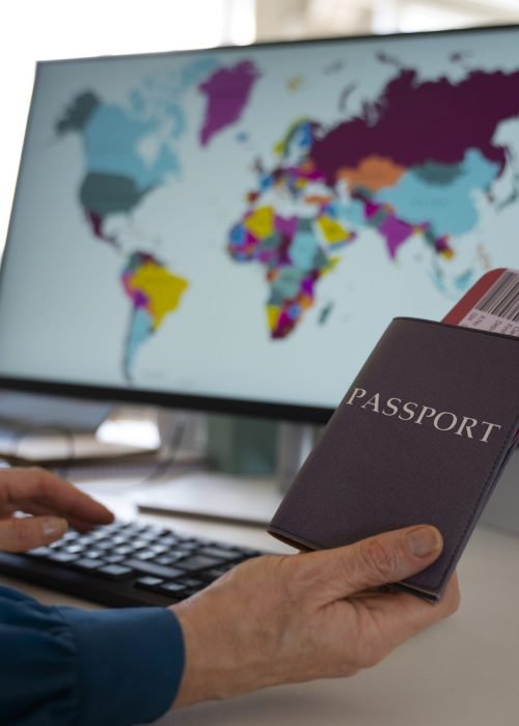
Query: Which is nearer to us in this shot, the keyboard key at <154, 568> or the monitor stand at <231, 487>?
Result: keyboard key
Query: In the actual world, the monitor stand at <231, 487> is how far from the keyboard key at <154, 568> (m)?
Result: 0.492
